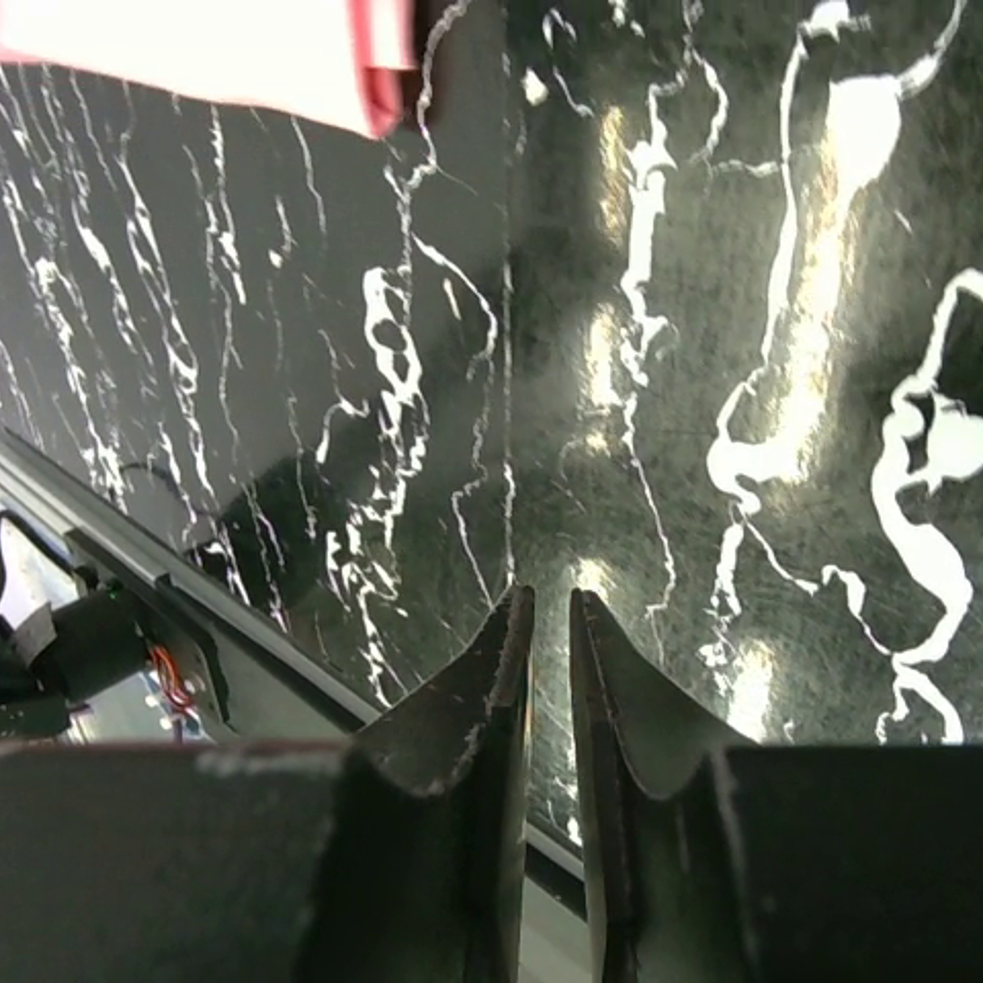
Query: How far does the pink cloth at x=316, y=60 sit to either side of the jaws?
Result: left: 6.2cm
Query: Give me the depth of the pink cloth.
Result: ~21.0cm
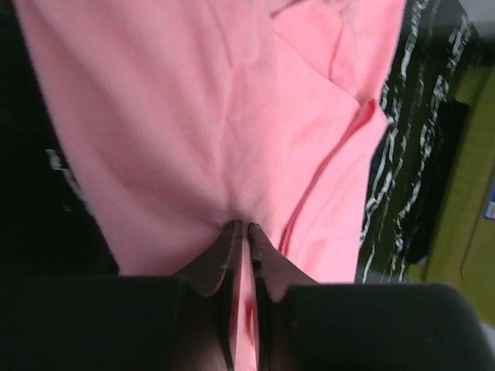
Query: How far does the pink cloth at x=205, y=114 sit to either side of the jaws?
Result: left: 1.5cm
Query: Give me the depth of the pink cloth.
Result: ~11.8cm
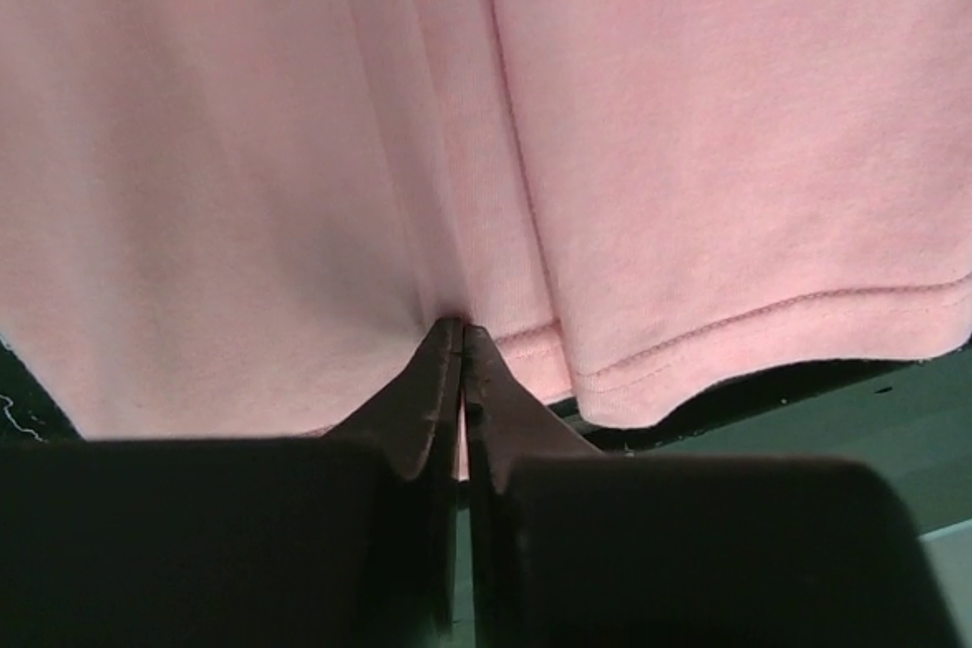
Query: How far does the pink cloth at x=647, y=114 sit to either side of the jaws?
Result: right: 3.5cm
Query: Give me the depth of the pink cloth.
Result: ~12.4cm
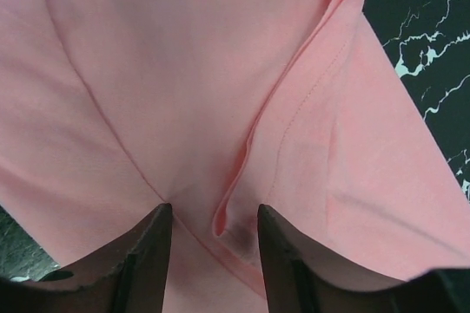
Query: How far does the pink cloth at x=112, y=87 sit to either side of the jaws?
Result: left: 4.2cm
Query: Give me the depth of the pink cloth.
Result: ~14.2cm
